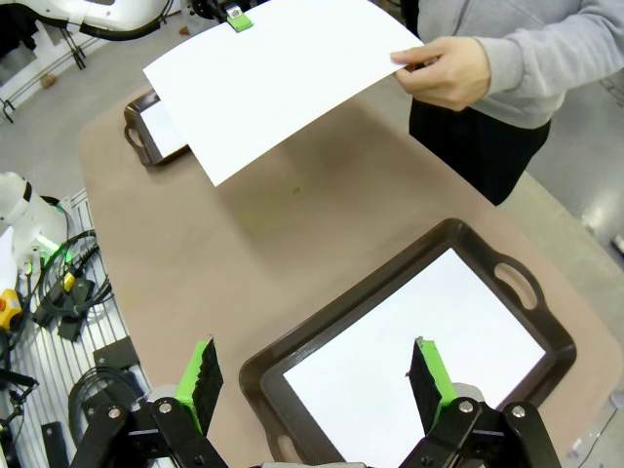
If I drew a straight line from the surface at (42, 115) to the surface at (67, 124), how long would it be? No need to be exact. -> About 0.6 m.
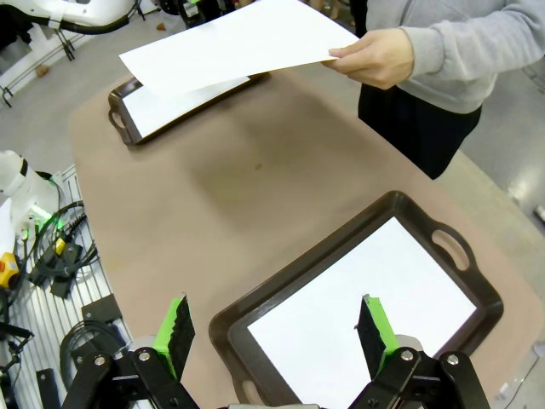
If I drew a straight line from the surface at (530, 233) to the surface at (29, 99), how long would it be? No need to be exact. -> About 4.6 m.
